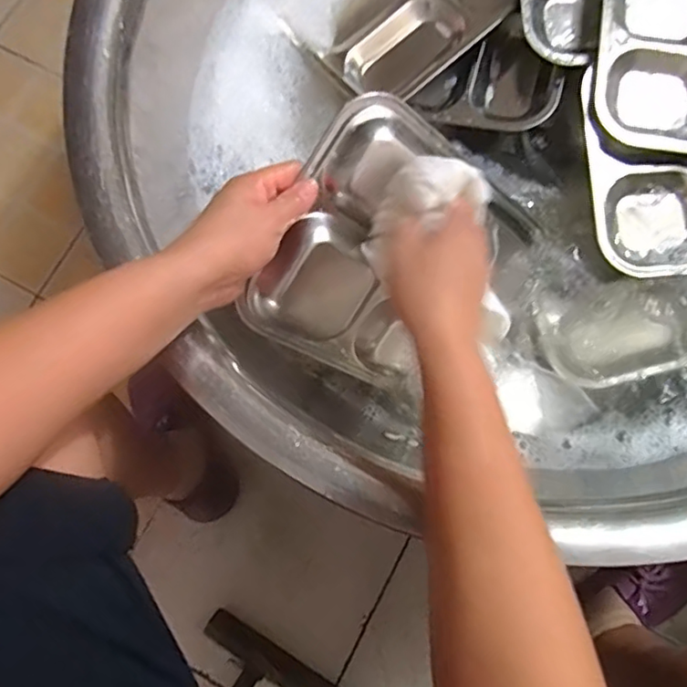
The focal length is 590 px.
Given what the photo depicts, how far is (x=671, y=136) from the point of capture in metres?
0.505

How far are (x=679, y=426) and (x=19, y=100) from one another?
0.980 m

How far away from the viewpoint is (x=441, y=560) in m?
0.287

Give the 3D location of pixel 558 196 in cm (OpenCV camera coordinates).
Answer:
(20.8, -14.1, 55.4)

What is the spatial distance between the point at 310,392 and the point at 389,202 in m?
0.183

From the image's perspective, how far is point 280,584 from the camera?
743 mm

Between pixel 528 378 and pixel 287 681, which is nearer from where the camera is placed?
pixel 528 378

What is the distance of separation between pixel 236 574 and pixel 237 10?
2.086ft

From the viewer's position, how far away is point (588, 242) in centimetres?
53.2

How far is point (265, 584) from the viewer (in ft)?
2.441

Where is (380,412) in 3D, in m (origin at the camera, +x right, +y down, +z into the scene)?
(0.035, 0.062, 0.531)

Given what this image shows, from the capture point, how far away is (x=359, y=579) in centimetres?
74.1

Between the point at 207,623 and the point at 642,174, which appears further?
the point at 207,623

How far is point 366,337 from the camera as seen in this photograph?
51.9 centimetres

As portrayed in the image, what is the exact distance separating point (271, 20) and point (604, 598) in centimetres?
69.8

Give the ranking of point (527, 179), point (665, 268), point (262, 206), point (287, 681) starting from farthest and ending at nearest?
point (287, 681) > point (527, 179) > point (665, 268) > point (262, 206)

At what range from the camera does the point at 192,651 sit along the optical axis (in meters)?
0.717

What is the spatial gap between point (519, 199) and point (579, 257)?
7.9cm

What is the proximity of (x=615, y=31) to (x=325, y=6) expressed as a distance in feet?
0.926

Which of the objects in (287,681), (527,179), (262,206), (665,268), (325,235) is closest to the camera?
(262,206)

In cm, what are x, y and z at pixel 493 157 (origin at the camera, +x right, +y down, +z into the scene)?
(14.8, -18.3, 57.2)

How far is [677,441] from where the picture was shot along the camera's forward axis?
46.5 cm

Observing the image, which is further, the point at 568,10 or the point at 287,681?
the point at 287,681
